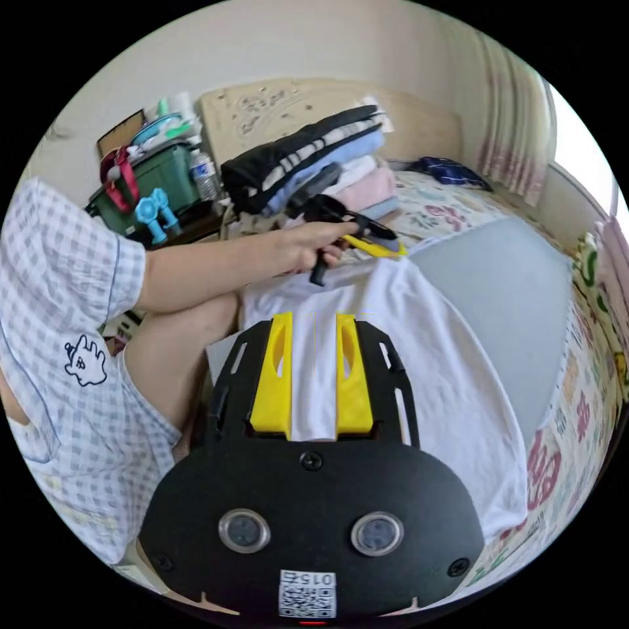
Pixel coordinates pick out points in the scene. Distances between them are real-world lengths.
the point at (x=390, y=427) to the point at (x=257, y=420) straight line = 5 centimeters.
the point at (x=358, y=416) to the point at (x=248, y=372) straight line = 5 centimeters.
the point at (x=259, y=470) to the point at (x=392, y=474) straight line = 4 centimeters.
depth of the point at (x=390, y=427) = 6 centimeters.
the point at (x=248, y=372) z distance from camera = 8 centimeters.
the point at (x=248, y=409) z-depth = 6 centimeters.
